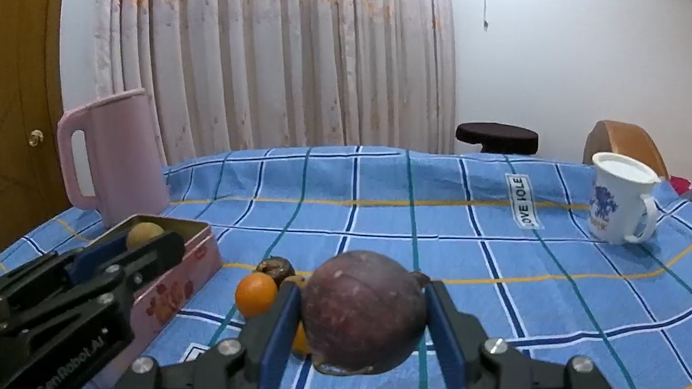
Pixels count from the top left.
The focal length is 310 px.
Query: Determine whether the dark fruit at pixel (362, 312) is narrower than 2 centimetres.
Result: no
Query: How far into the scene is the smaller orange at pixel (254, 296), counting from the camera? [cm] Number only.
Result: 22
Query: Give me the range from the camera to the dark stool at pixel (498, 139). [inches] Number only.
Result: 73
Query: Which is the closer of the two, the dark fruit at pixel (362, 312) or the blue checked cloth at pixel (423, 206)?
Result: dark fruit
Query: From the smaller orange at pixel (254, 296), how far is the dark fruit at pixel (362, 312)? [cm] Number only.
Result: 15
